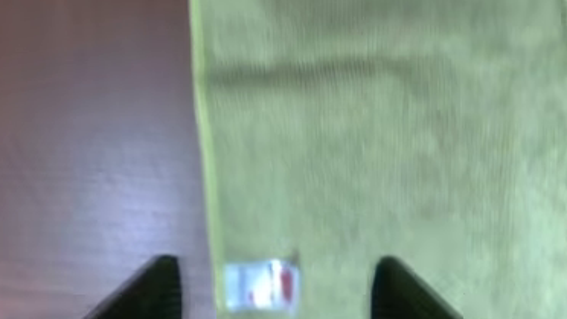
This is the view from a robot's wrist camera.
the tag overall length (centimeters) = 3
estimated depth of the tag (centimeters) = 23
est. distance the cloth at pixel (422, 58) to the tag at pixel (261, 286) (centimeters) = 13
